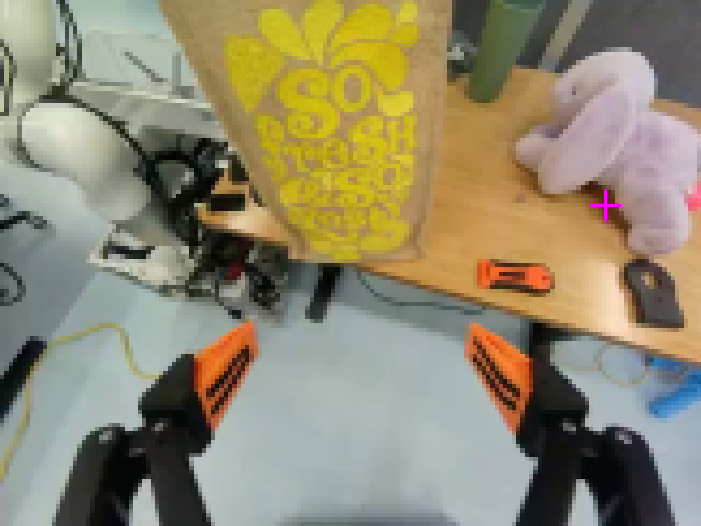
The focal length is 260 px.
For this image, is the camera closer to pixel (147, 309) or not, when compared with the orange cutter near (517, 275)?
No

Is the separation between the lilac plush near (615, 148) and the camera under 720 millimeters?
Yes

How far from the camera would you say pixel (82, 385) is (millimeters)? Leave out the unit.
1039

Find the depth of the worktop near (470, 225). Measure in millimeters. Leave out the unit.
451

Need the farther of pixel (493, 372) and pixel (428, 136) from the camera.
pixel (428, 136)

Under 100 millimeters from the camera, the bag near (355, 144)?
No

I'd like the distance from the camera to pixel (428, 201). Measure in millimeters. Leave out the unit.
344

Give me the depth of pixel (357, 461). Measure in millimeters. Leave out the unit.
907

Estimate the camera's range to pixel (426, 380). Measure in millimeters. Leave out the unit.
999

